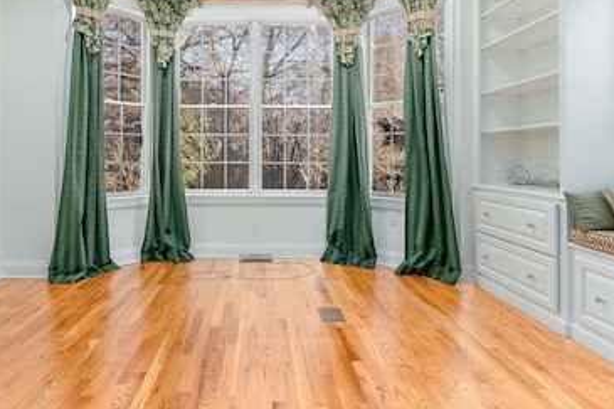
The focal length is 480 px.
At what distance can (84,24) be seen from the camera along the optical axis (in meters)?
3.47

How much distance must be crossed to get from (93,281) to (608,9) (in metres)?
3.71

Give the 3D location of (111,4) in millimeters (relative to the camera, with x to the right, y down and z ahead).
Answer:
(-1694, -1734, 3805)

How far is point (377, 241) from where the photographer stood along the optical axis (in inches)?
171

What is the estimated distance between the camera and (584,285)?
267 centimetres

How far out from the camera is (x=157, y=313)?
2845 mm

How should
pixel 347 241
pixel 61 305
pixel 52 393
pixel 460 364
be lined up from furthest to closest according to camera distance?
pixel 347 241
pixel 61 305
pixel 460 364
pixel 52 393

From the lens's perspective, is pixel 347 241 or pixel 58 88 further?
pixel 347 241

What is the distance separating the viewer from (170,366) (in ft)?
7.11

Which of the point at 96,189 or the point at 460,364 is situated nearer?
the point at 460,364

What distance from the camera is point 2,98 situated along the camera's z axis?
336 cm

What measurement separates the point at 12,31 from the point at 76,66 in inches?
22.2

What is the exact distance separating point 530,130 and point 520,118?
0.27 metres

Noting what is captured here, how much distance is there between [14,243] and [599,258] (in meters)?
3.78

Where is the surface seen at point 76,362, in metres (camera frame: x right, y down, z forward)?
(-1.05, 0.71, 2.15)

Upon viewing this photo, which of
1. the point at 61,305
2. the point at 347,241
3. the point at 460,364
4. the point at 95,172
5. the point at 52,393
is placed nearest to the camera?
the point at 52,393

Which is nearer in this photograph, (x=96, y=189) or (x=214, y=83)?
(x=96, y=189)

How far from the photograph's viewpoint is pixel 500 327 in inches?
113

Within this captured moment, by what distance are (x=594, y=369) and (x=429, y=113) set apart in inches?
79.3

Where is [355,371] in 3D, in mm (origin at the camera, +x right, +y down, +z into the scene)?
(196, 712, 2214)

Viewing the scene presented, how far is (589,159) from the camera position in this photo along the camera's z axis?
2782 millimetres

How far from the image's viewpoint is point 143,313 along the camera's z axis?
2837 mm

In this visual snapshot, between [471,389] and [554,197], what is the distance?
129cm
